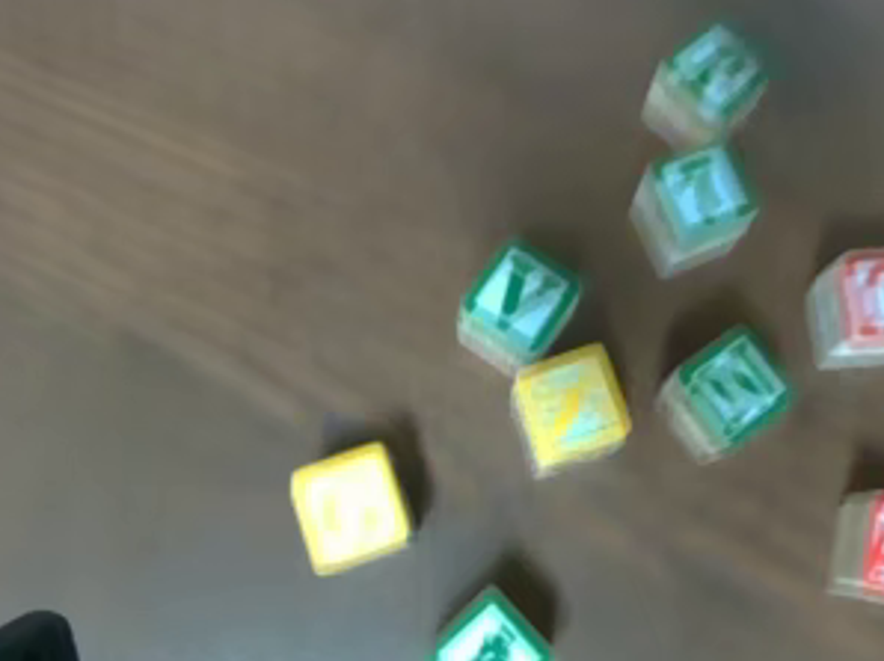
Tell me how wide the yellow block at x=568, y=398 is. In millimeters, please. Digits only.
33
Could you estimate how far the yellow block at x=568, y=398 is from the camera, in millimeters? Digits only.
308
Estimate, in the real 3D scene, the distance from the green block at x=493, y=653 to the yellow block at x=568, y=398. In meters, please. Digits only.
0.081
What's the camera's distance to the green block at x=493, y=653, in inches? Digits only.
11.4
